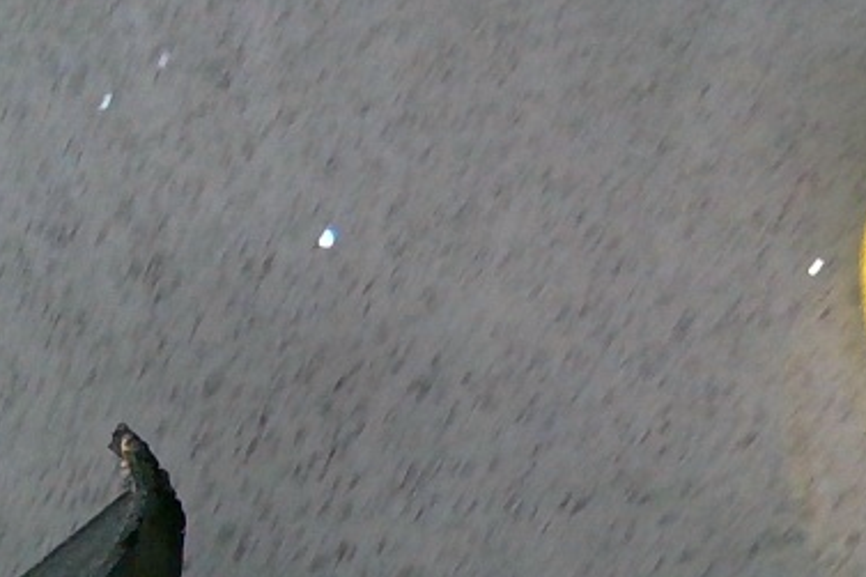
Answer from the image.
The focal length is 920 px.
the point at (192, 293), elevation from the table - 0 inches
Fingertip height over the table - 3 inches
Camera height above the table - 7 inches
